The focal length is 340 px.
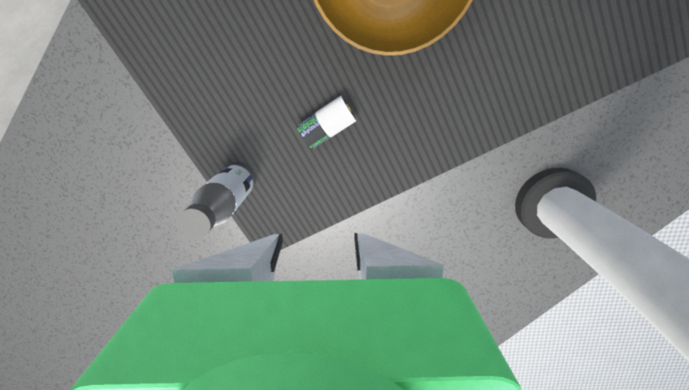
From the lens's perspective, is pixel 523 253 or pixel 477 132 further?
pixel 523 253

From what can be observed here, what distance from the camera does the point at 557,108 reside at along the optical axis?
398mm

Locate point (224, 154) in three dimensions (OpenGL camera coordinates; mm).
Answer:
(-151, 51, -429)

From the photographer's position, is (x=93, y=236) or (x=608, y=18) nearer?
(x=608, y=18)

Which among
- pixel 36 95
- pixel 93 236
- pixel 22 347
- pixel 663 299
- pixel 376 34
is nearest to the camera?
pixel 663 299

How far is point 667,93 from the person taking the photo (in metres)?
0.389

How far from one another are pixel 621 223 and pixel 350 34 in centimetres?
31.2

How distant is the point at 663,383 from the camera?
142.5cm

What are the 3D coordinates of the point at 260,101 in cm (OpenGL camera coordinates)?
(-9.9, 11.1, -40.4)

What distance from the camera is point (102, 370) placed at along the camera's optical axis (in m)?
0.074

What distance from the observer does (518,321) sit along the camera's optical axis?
20.12 inches

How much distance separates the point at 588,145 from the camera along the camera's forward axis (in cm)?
41.3

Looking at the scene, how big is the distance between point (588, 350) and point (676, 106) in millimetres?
1358

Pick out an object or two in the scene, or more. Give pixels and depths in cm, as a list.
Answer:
- battery (326, 123): 37.8 cm
- bottle (217, 200): 33.7 cm

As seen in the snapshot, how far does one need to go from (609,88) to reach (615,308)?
1285mm

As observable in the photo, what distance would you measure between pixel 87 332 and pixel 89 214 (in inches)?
8.46

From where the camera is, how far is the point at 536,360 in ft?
4.588

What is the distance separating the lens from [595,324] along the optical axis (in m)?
1.325
